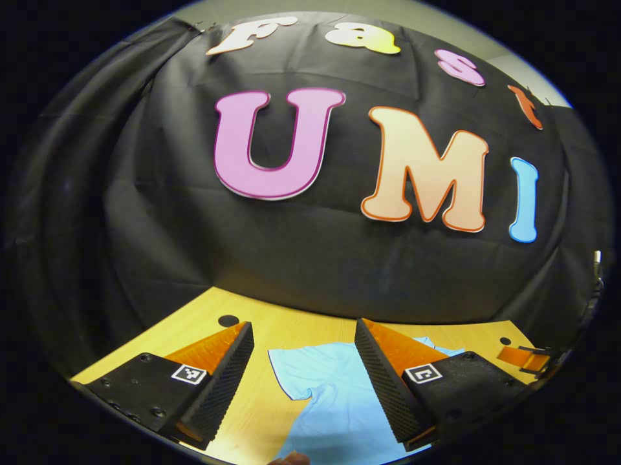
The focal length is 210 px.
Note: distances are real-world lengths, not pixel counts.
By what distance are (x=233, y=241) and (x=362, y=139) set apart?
402 mm

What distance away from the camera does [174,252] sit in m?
0.507

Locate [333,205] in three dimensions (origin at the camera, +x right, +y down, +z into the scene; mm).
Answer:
(48, -64, 425)

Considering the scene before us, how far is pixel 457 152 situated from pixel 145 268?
0.938m

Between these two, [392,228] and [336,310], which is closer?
[392,228]

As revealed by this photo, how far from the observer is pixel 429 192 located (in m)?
0.387

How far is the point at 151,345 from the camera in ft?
0.879

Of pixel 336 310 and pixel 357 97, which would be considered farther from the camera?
pixel 336 310

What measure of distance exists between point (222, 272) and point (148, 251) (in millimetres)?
259

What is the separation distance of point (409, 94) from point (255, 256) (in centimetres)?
61.1

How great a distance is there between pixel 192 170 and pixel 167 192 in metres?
0.111

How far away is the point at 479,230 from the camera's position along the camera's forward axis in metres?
0.381

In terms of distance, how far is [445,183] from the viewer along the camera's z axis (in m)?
0.379

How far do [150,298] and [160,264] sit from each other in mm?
155

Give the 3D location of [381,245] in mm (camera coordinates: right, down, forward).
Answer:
(155, 32, 432)

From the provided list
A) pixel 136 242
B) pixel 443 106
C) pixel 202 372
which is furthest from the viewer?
pixel 136 242

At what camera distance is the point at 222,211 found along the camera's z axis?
464mm

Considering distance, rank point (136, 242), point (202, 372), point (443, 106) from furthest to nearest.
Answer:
1. point (136, 242)
2. point (443, 106)
3. point (202, 372)

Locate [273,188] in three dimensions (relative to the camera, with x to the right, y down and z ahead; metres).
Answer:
(-0.079, -0.106, 0.428)

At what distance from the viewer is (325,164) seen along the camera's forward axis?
16.19 inches

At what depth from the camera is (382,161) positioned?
0.392m

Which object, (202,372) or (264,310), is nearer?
(202,372)

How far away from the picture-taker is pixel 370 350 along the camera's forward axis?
0.333 feet
